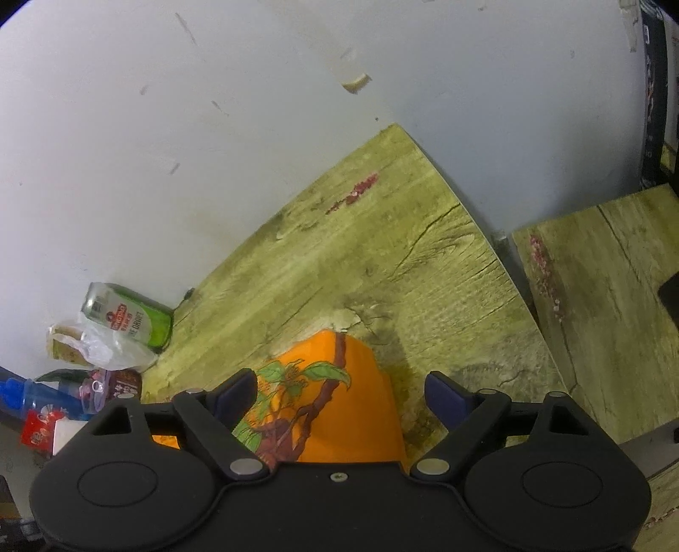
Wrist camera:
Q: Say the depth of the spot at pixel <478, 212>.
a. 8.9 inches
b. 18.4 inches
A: b. 18.4 inches
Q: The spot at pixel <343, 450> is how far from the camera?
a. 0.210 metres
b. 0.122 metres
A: b. 0.122 metres
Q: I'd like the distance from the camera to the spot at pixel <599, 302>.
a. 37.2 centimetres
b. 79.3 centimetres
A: a. 37.2 centimetres
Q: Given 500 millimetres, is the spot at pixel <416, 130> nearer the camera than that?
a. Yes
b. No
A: a. Yes
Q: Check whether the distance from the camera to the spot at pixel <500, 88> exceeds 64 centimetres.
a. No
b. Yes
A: a. No
